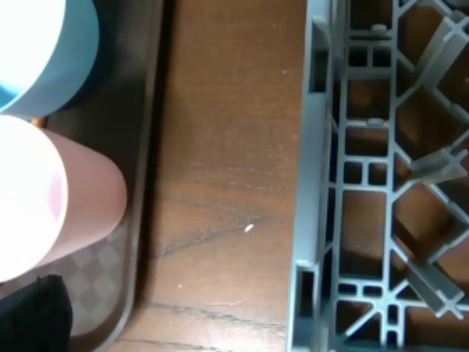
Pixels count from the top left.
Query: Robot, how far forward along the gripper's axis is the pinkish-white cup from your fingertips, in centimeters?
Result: 14.8 cm
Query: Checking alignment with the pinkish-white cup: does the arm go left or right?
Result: left
